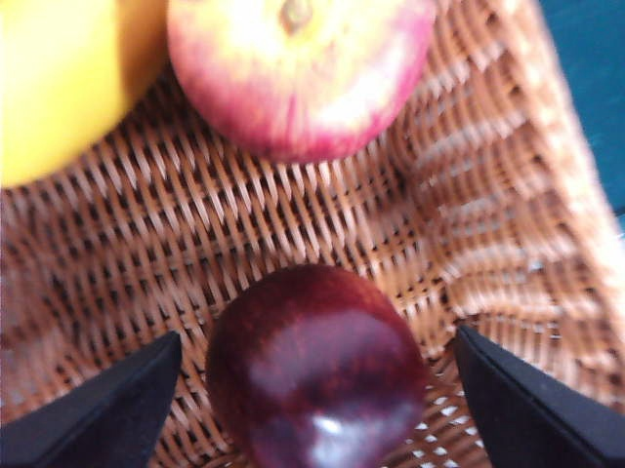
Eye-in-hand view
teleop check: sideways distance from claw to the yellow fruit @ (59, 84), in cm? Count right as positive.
-6.3

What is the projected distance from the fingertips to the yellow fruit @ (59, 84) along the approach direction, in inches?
0.3

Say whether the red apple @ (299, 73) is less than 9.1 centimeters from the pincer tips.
Yes

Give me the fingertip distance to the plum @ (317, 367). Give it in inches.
0.7

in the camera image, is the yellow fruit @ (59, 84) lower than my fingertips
No

